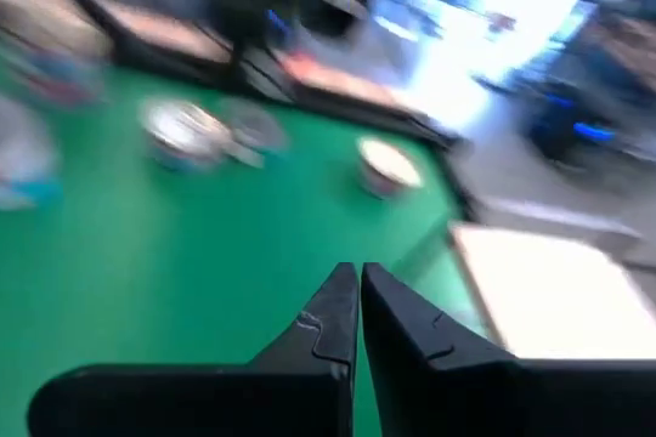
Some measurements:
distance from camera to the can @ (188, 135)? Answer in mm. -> 438 mm
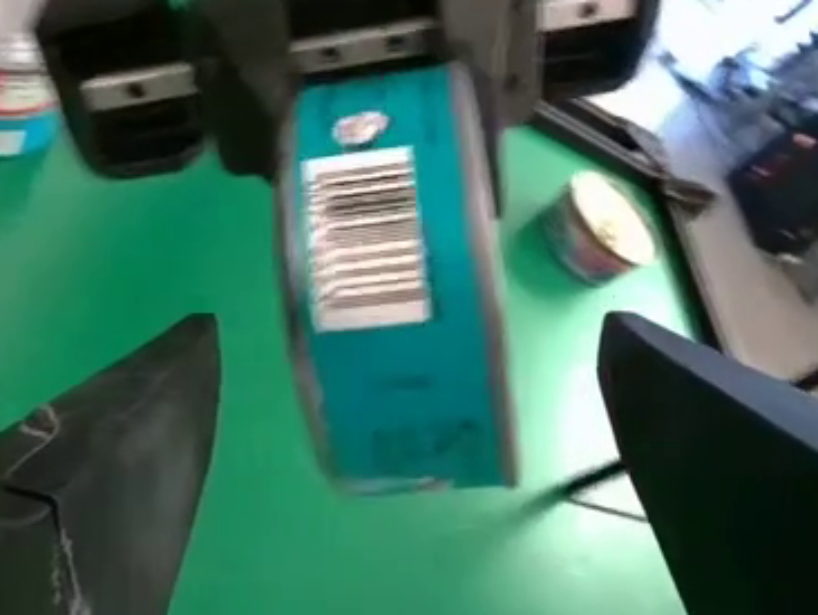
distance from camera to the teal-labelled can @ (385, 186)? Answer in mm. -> 114 mm
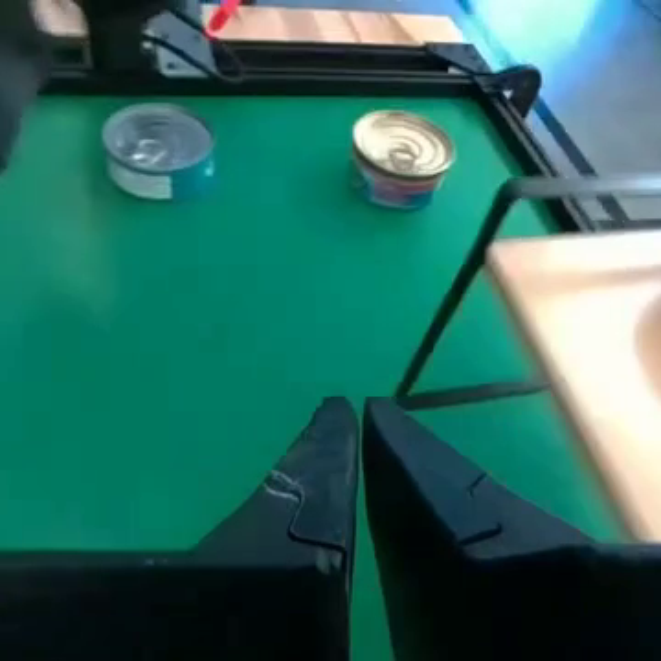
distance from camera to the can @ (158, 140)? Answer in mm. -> 464 mm
